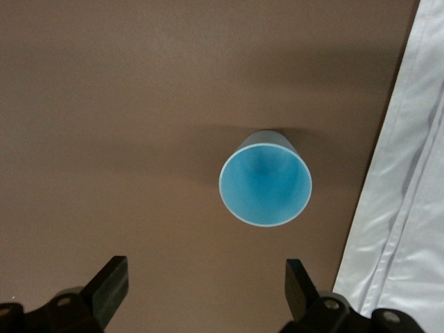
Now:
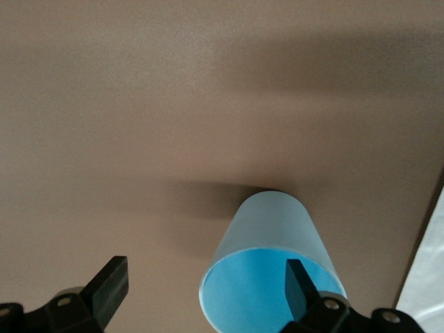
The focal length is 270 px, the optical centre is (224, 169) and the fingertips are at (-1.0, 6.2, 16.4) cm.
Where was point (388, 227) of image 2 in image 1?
[347, 157]
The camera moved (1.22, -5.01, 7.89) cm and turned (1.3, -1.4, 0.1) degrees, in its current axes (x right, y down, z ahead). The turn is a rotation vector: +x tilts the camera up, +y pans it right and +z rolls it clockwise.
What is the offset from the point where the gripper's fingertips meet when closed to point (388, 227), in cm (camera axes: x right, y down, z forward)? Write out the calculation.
Match in image 1: (347, 157)
Lens distortion: small
With the camera's turn undone = (347, 157) rotated by (-1.3, 1.4, -0.1) degrees = (355, 163)
Shift in y = 163 - 227 = -64 px
Pixels from centre = 163 - 169 = -6 px
Depth = (focal length · move down - pixels from centre · move ahead) / shift = (270 · (-5.01) - (-6) · 7.89) / (-64) = (-1352.7 - (-47.34)) / (-64) = -1305.36 / (-64) = 20.4 cm
Right of the camera ≈ 12.6 cm
Down from the camera ≈ 4.4 cm
Offset = (right, down, depth) - fingertips = (12.6, 4.4, 20.4) - (-1.0, 6.2, 16.4) = (13.6, -1.8, 4.0) cm
Would the fingertips close on that exact spot? no
